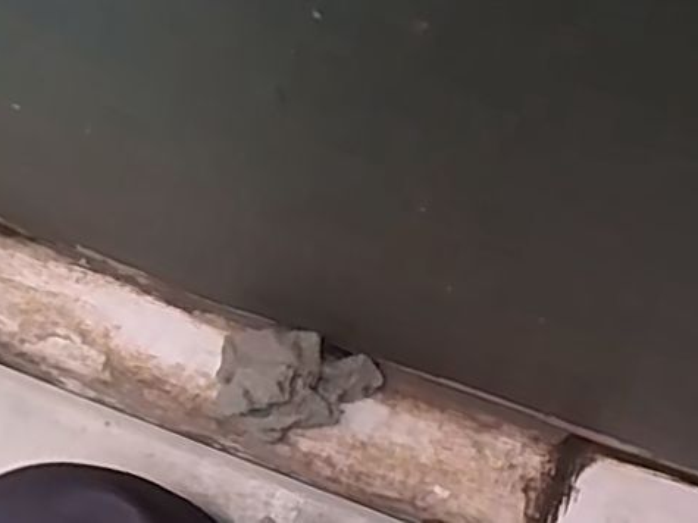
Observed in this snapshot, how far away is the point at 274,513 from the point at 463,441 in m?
0.108

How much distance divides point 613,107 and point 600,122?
0.011m

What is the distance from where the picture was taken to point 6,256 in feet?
1.575

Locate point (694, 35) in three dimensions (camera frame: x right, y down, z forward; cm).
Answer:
(18.7, -12.2, 46.9)

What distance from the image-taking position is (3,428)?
1.428 ft

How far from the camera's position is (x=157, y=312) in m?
0.474

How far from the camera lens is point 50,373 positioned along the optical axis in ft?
1.512

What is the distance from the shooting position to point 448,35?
0.491 m

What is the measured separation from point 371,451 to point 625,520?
137mm

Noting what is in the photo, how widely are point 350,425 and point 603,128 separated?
0.706ft

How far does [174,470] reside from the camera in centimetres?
42.9

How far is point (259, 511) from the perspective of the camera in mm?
427

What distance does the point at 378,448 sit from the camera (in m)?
0.456

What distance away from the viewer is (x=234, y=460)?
435mm

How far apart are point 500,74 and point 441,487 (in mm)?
231

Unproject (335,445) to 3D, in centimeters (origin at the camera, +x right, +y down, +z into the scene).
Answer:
(-0.7, 9.8, 45.7)

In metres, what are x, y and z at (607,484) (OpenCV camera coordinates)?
(0.137, 0.118, 0.456)

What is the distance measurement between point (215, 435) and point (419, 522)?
0.116m
